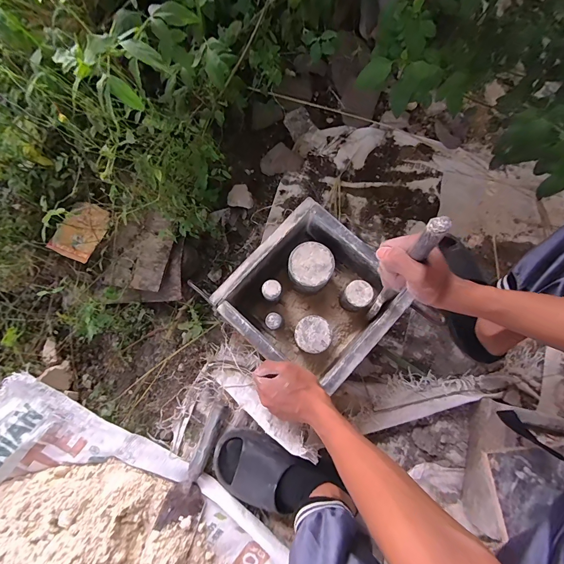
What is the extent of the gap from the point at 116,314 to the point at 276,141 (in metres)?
0.484

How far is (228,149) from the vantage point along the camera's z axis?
66.9 cm

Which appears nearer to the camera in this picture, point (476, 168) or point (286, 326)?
point (286, 326)

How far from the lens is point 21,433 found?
566mm

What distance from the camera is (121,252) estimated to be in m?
0.630

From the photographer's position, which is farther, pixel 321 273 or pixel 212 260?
pixel 212 260

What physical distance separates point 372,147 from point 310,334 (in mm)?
439

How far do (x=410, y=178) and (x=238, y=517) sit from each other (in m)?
0.727

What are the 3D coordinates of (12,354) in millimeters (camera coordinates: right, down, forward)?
(-525, 142, 628)

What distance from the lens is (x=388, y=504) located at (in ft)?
0.852

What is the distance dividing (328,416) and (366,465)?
3.86 inches

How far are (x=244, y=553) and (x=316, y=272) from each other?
1.663 feet

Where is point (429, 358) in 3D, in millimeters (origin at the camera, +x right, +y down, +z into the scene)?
(286, 148, 623)

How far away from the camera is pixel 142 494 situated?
558 millimetres

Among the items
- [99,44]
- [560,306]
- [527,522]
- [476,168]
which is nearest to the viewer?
[99,44]

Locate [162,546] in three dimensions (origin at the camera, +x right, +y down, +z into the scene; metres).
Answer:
(-0.196, 0.437, 0.531)

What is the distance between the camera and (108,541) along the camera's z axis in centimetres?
52.2

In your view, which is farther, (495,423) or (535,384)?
(535,384)

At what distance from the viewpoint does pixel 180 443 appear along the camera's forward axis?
23.20 inches

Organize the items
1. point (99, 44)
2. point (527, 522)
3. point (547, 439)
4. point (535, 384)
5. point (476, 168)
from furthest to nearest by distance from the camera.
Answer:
point (476, 168) > point (535, 384) > point (547, 439) > point (527, 522) > point (99, 44)

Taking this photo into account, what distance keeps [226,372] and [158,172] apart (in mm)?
363

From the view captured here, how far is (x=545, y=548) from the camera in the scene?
31.1 centimetres

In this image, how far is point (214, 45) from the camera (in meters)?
0.417
